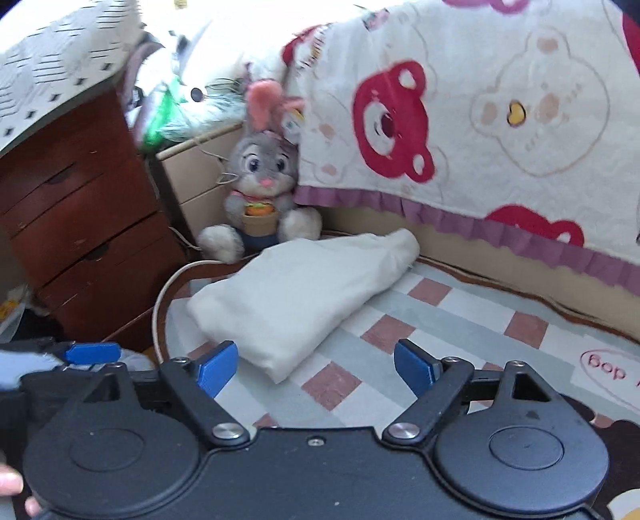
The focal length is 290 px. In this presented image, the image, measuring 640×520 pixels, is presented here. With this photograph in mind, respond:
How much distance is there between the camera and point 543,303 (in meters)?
0.385

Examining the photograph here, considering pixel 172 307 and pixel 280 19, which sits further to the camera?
pixel 280 19

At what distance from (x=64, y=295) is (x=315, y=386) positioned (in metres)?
0.583

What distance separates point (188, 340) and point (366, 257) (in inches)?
15.18

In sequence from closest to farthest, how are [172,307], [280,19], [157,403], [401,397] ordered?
[157,403] < [401,397] < [172,307] < [280,19]

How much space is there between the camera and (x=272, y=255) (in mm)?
605

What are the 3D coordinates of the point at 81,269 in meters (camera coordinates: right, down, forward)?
(-0.519, 0.000, 0.510)

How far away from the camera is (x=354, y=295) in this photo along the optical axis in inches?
20.06

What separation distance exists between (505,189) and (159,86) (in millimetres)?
906

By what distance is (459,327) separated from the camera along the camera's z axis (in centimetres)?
41.2

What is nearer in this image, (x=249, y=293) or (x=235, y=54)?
(x=249, y=293)

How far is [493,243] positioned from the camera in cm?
45.2

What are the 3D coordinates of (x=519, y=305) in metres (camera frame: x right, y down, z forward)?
(0.333, 0.057, 0.403)

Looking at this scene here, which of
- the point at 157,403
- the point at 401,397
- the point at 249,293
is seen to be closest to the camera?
the point at 157,403

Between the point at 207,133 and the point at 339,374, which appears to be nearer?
the point at 339,374

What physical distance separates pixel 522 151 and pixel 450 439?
0.455m

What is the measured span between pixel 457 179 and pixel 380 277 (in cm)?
22.4

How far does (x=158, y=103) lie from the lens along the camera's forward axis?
661 mm

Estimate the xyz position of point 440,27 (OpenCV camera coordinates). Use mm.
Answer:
(207, -403, 338)

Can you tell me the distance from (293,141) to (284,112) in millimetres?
77

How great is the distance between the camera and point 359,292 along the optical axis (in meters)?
0.514

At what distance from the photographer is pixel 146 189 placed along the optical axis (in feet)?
1.828

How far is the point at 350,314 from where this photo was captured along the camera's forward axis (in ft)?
1.649
